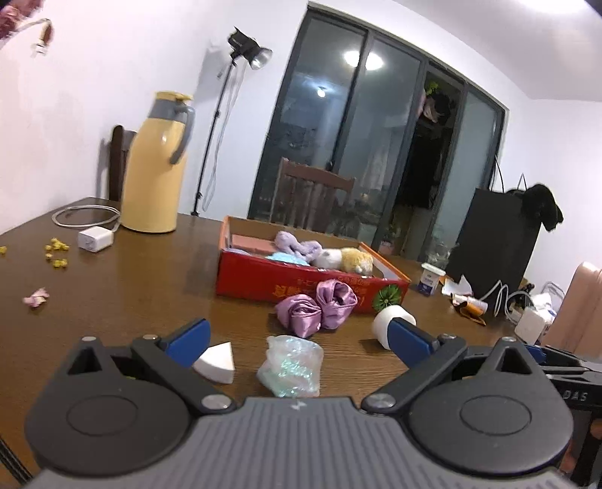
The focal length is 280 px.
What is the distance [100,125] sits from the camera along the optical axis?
2.116 feet

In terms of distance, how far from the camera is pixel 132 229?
21.14 inches

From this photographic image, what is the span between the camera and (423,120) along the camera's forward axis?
2.357 m

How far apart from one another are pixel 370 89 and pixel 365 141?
1.558 ft

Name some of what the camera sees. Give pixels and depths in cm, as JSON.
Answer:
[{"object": "yellow thermos", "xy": [156, 166], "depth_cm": 50.3}, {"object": "white-and-yellow plush", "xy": [346, 260], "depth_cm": 59.5}, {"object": "white wedge sponge", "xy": [216, 363], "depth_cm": 24.0}, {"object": "purple scrunchie", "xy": [297, 245], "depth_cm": 57.7}, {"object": "purple satin bow", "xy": [316, 307], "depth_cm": 37.9}, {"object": "red cardboard box", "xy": [263, 277], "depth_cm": 40.0}]

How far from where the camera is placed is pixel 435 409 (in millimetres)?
53

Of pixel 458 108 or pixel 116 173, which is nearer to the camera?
pixel 116 173

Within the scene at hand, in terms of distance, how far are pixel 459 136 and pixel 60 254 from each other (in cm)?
297.1

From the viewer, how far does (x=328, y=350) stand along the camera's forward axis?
344 millimetres

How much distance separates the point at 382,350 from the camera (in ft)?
1.217

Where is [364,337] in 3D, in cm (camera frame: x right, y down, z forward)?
(9.5, 12.7, 39.4)

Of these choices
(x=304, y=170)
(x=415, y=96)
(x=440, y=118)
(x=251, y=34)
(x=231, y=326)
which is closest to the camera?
(x=231, y=326)

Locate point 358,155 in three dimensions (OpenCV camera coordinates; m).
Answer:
(0.492, -0.805, 2.247)

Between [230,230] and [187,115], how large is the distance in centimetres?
26.1

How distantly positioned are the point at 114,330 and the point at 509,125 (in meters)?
3.473

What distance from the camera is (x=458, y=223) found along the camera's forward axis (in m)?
2.584

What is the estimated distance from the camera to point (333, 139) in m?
2.166

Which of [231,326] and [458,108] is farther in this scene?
[458,108]
